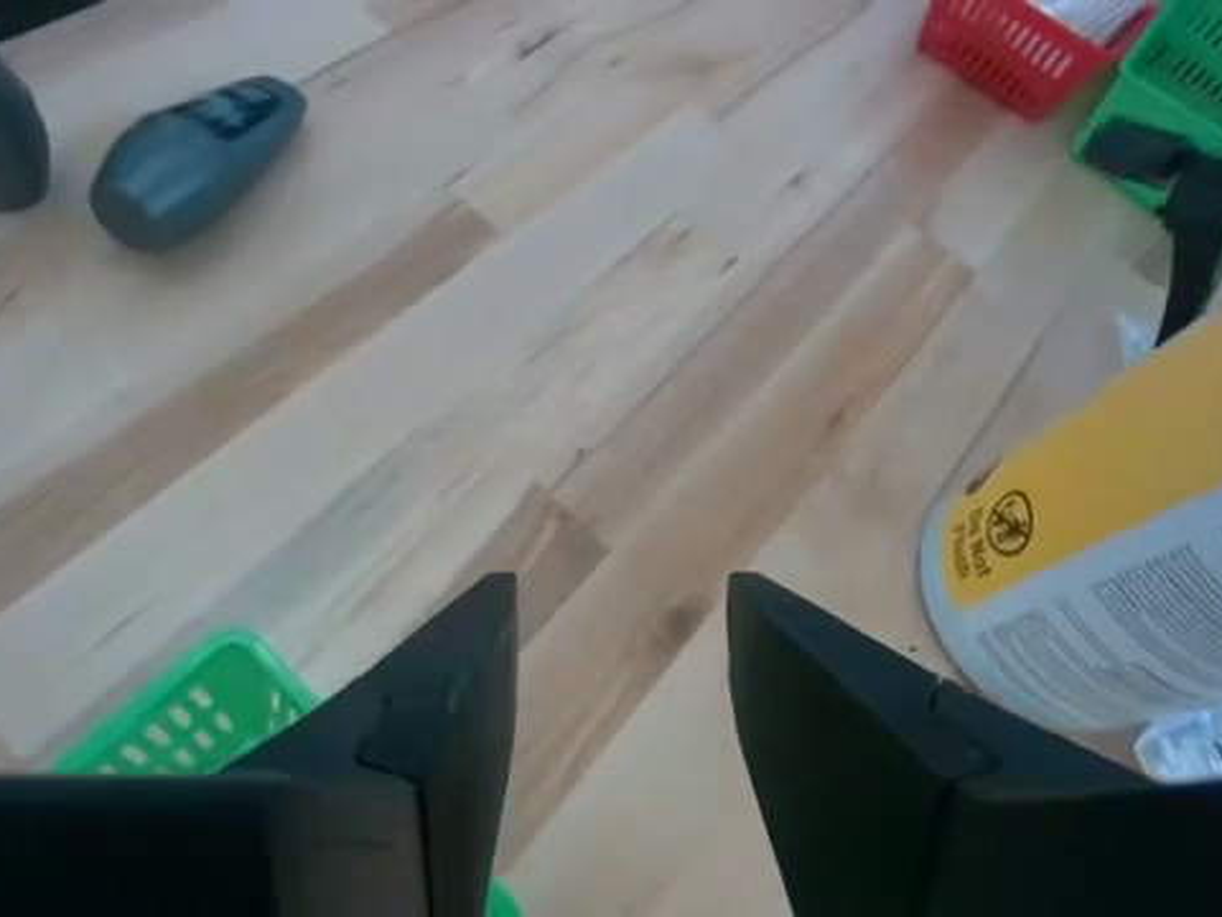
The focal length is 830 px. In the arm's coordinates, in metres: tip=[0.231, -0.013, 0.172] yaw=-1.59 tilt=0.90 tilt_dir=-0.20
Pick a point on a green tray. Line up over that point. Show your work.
Green tray: at (230, 696)
Spot straight below the gripper: (474, 808)
Gap right in the image: about -0.073 m
Gap up in the image: about 0.023 m
Image right, in the arm's axes = (cos(yaw), sin(yaw)) = (cos(-1.59), sin(-1.59)) = (-0.019, -1.000)
Image up, in the arm's axes = (-sin(yaw), cos(yaw)) = (1.000, -0.019)
Move = gap right * image right + gap up * image up = -0.073 * (-0.019, -1.000) + 0.023 * (1.000, -0.019) = (0.024, 0.073) m
Goal = tip + move = (0.231, -0.013) + (0.024, 0.073) = (0.255, 0.060) m
Distance to move = sqrt(0.024^2 + 0.073^2) = 0.077 m
Lined up before moving (within 0.02 m)? 0.077 >= 0.02, so no
